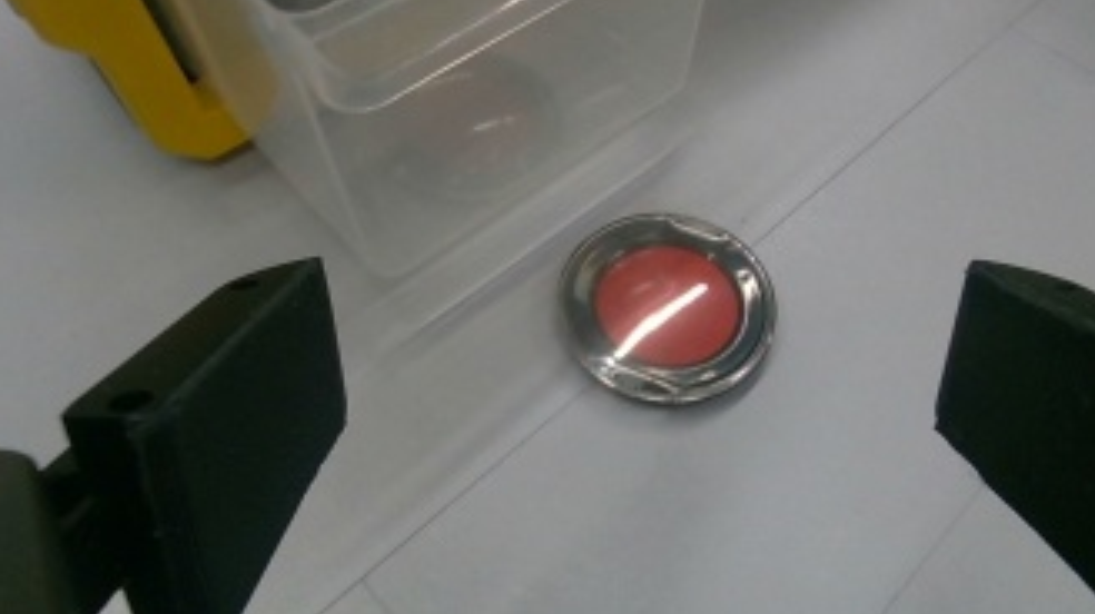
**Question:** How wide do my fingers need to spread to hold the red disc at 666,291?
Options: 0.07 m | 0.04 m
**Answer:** 0.04 m

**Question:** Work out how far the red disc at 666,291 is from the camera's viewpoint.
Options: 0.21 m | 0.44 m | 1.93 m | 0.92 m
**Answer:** 0.21 m

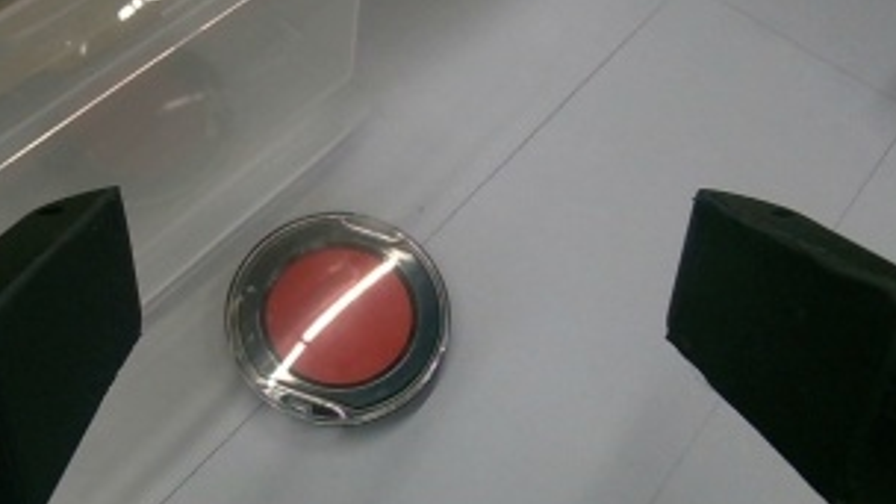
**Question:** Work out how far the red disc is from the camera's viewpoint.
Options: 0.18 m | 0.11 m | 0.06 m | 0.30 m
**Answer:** 0.18 m

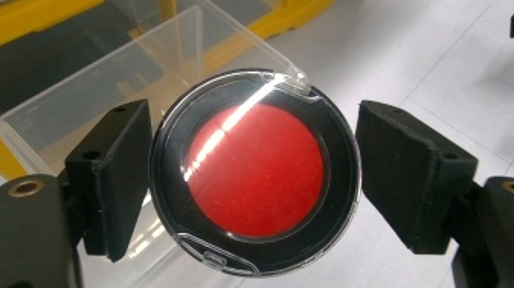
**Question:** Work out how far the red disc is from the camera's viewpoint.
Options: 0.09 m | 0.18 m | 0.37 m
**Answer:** 0.09 m

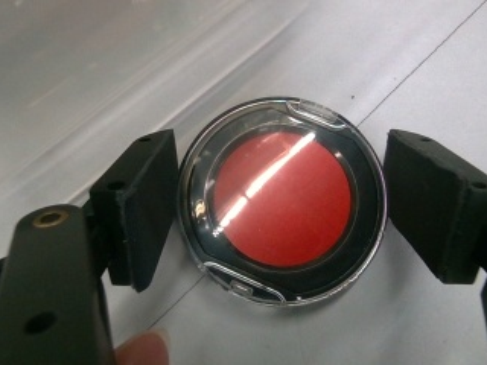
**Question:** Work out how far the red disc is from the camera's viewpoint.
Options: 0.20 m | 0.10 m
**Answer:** 0.10 m

